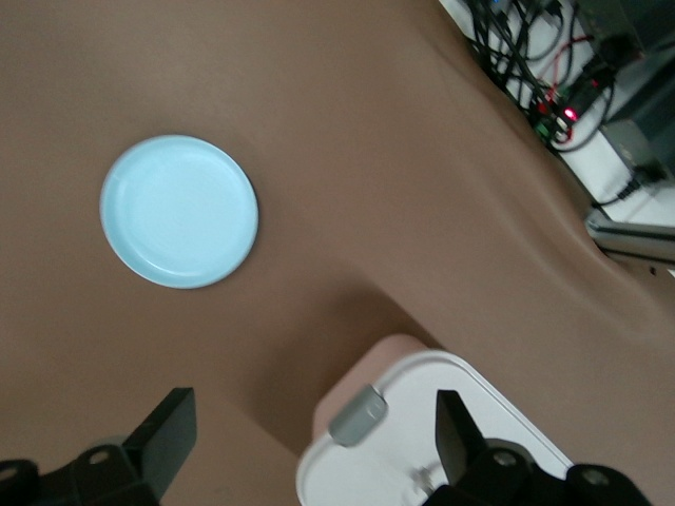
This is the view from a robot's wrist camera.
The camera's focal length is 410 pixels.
3D dist the point at (566, 211) to the point at (29, 316):
735 millimeters.
greater camera distance (the point at (651, 434), the point at (640, 245)):
The point at (651, 434).
more remote of the point at (566, 211) and the point at (186, 451):
The point at (566, 211).
sensor-to-point at (100, 357) distance:
534 millimeters.
distance from the point at (100, 357) to the point at (186, 451):
474 millimeters.
d(the point at (651, 434), the point at (231, 56)):
847 millimeters.
the point at (29, 316) depth from viewpoint:
515 millimeters.
the point at (231, 56) distance to camera:
500 millimeters.
